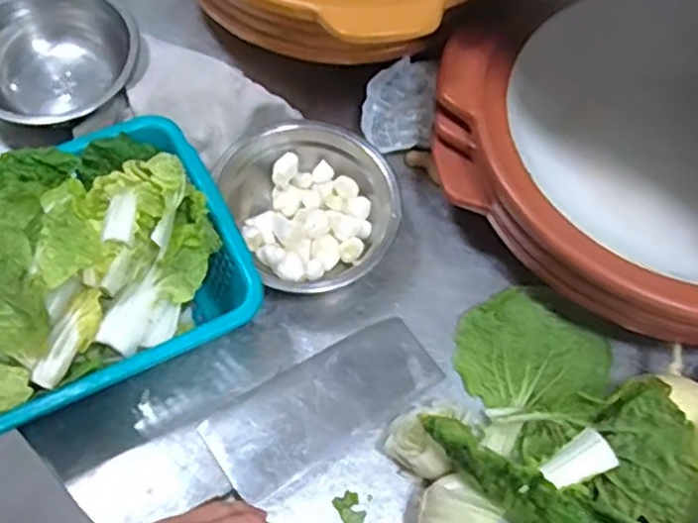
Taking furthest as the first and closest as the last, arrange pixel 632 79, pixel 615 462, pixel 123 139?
pixel 632 79, pixel 123 139, pixel 615 462

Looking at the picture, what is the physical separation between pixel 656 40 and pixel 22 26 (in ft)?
2.08

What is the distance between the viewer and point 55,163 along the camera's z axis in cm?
60.3

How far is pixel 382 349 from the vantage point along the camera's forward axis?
65.4 cm

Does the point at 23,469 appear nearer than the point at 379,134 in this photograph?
No

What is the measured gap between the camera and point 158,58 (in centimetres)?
71.8

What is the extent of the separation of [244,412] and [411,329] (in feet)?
0.56

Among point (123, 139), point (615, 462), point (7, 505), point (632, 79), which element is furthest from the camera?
point (7, 505)

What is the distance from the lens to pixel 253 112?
0.68m

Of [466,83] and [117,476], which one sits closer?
[117,476]

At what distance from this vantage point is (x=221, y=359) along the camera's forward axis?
0.64 metres

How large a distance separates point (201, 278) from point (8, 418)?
0.578 feet

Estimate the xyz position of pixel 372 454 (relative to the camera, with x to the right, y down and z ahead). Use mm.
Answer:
(20, 163, 606)

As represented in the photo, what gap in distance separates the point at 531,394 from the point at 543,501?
0.542ft

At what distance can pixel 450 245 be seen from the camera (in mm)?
704

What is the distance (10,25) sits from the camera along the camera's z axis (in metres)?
0.71

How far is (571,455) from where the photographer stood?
555 millimetres

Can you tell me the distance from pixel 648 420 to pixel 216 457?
0.34 m

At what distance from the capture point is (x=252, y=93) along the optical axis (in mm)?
699

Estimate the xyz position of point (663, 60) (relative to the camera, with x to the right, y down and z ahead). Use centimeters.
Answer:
(30.9, -19.8, 71.9)

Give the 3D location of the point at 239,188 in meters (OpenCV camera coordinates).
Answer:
(-0.106, -0.070, 0.686)

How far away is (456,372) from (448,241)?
0.439ft
